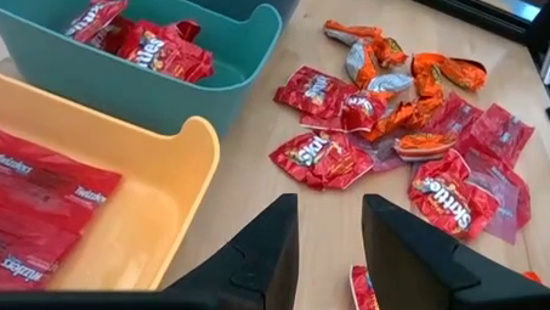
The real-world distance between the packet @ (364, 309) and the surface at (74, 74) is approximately 26.2 centimeters.
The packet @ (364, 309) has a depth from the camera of 26.4 centimeters.
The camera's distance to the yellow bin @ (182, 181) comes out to 27.2 centimeters.
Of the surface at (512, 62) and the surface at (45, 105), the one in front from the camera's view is the surface at (45, 105).
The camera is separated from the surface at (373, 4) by 60.0 centimeters.
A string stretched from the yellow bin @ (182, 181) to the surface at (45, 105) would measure 10.1 centimeters.
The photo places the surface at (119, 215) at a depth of 27.1 centimeters.
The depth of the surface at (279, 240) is 7.7 centimeters.
